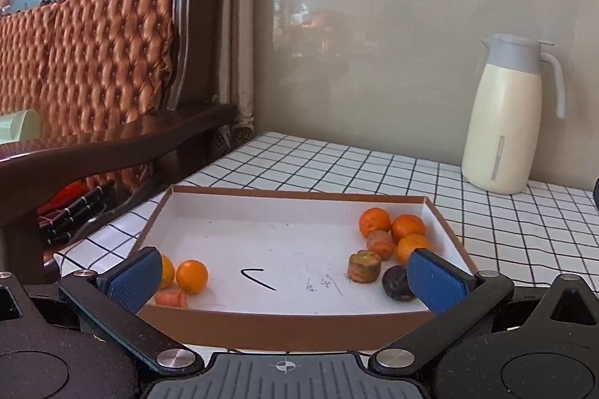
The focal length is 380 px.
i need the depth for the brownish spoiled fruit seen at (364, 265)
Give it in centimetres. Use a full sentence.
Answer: The camera is separated from the brownish spoiled fruit seen at (364, 265) by 36.9 centimetres.
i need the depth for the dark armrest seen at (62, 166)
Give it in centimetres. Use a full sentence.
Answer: The camera is separated from the dark armrest seen at (62, 166) by 42.6 centimetres.
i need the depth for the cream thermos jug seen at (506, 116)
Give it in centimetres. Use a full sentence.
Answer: The camera is separated from the cream thermos jug seen at (506, 116) by 54.6 centimetres.
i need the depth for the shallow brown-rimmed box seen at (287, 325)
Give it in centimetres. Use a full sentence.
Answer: The camera is separated from the shallow brown-rimmed box seen at (287, 325) by 27.8 centimetres.
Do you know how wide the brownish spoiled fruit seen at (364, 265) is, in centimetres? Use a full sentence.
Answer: The brownish spoiled fruit seen at (364, 265) has a width of 3.5 centimetres.
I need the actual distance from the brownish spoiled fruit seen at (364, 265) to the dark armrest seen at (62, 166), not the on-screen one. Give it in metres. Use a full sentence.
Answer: The brownish spoiled fruit seen at (364, 265) and the dark armrest seen at (62, 166) are 0.390 metres apart.
